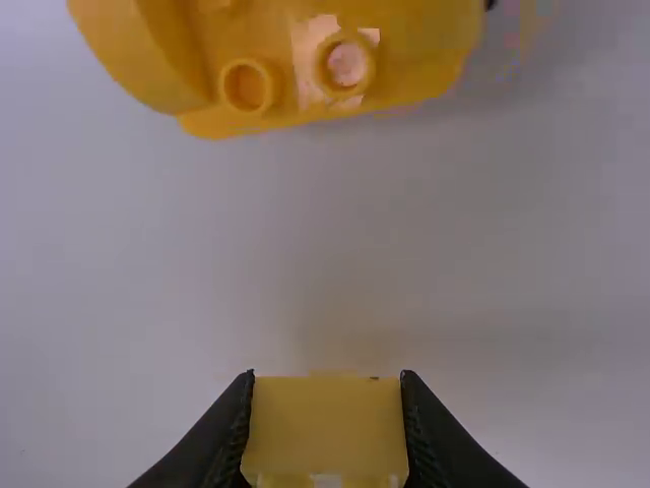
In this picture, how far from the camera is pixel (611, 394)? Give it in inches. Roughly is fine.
about 4 in
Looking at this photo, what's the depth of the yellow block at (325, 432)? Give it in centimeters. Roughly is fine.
about 8 cm
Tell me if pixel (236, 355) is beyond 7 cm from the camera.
yes
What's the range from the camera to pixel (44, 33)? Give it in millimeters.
about 89 mm
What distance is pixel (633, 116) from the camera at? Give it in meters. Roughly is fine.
about 0.07 m
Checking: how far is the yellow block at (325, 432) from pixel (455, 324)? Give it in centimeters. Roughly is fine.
about 5 cm
